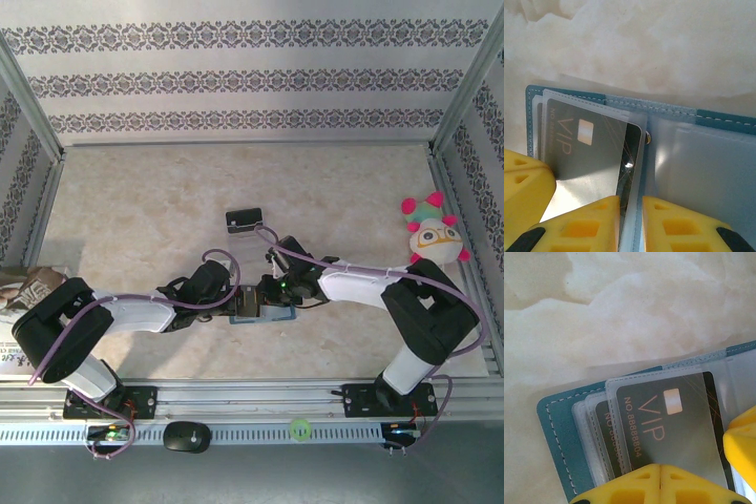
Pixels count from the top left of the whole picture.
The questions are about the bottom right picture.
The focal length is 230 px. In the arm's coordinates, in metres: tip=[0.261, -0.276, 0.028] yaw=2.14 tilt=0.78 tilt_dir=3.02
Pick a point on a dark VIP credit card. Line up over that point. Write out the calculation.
Dark VIP credit card: pixel (668, 426)
Spot straight below the gripper: (642, 469)
Gap right in the picture ~ 0.008 m
Gap up in the picture ~ 0.021 m
Picture right, in the arm's axes = (cos(yaw), sin(yaw)) = (cos(2.14), sin(2.14)) = (-0.539, 0.842)
Picture up, in the arm's axes = (-sin(yaw), cos(yaw)) = (-0.842, -0.539)
Move = gap right * picture right + gap up * picture up = 0.008 * (-0.539, 0.842) + 0.021 * (-0.842, -0.539) = (-0.022, -0.005) m
Target = tip + move = (0.261, -0.276) + (-0.022, -0.005) = (0.239, -0.281) m
Length of the move = sqrt((-0.022)**2 + (-0.005)**2) = 0.023 m
Lined up already (within 0.02 m)? 0.023 >= 0.02, so no
